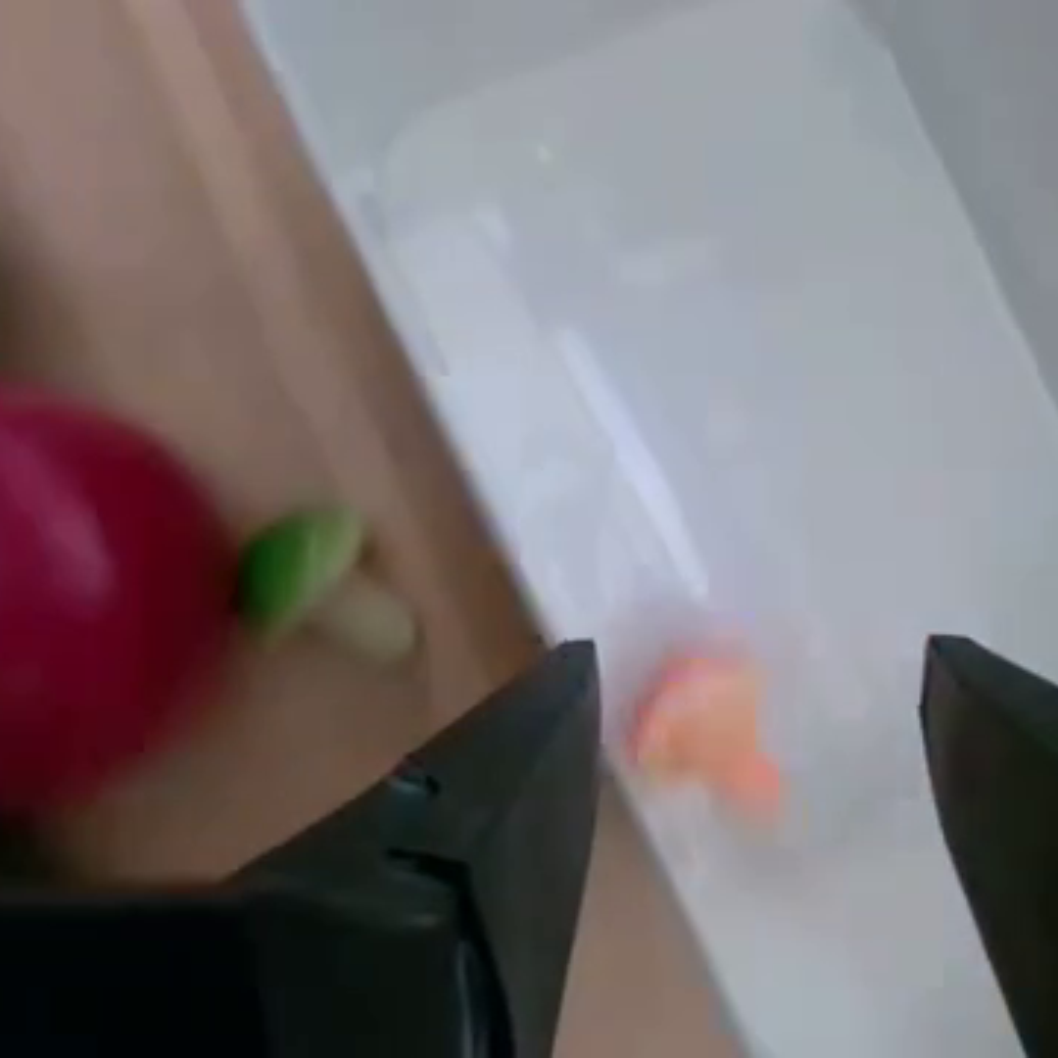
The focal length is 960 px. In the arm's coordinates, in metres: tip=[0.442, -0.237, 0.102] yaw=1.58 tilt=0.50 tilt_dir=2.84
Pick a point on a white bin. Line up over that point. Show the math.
White bin: pixel (900, 442)
Going straight down, the gripper lands at: (633, 670)
Gap right in the picture ≈ 0.060 m
Gap up in the picture ≈ 0.050 m
Picture right, in the arm's axes = (cos(yaw), sin(yaw)) = (cos(1.58), sin(1.58)) = (-0.009, 1.000)
Picture up, in the arm's axes = (-sin(yaw), cos(yaw)) = (-1.000, -0.009)
Move = gap right × picture right + gap up × picture up = 0.060 × (-0.009, 1.000) + 0.050 × (-1.000, -0.009) = (-0.051, 0.060) m
Goal = tip + move = (0.442, -0.237) + (-0.051, 0.060) = (0.391, -0.177) m
Length of the move = √((-0.051)² + 0.060²) = 0.079 m
Lined up already (within 0.02 m)? 0.079 ≥ 0.02, so no
